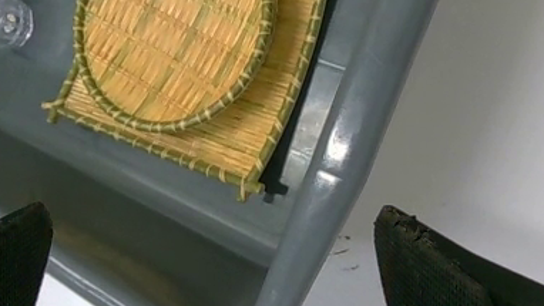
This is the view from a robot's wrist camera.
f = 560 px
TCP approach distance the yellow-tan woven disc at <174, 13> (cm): 28.3
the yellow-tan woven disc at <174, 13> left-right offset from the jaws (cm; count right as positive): -4.3
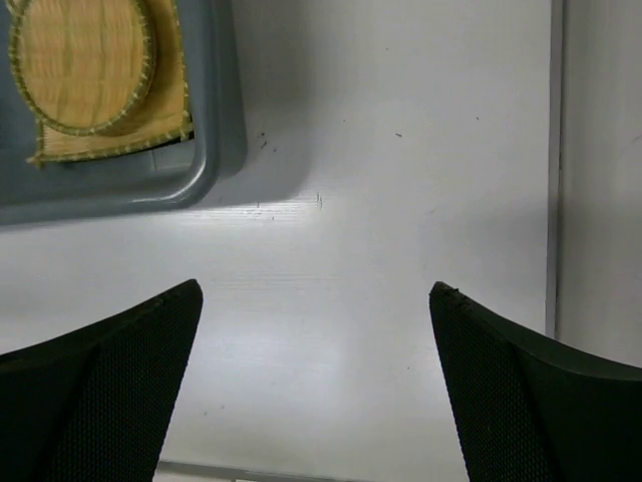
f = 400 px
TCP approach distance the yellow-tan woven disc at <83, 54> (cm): 34.9
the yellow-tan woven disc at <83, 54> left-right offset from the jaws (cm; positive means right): -26.9
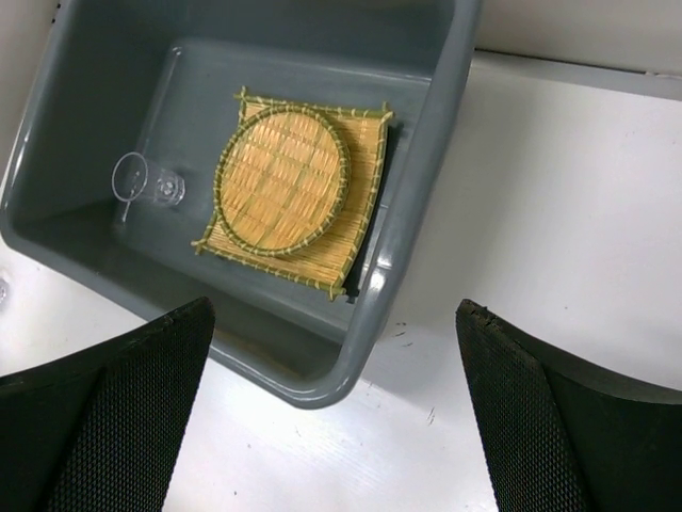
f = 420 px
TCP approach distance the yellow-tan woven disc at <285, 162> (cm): 31.6
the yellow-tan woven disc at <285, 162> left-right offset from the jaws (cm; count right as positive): -7.3
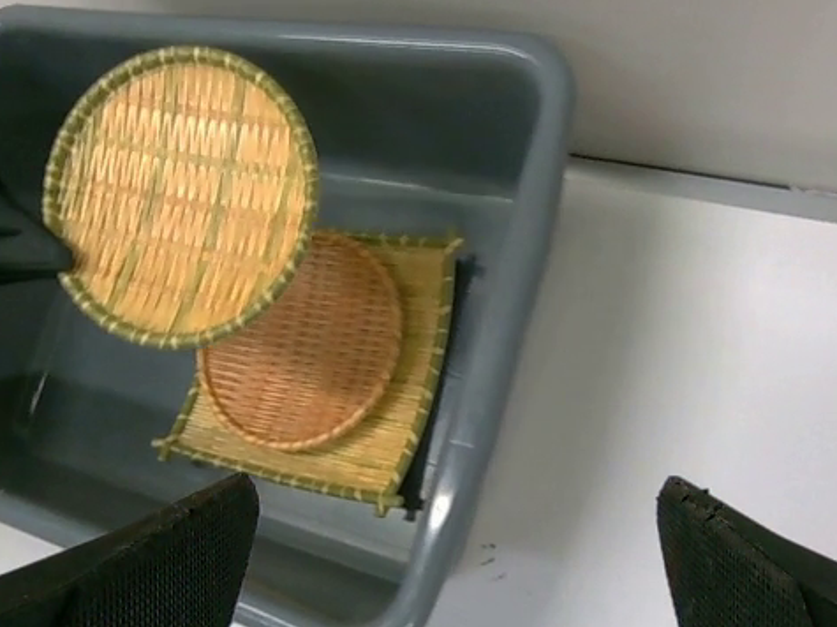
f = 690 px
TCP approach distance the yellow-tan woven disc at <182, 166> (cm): 28.7
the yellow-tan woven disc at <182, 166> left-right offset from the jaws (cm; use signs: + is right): -17.5
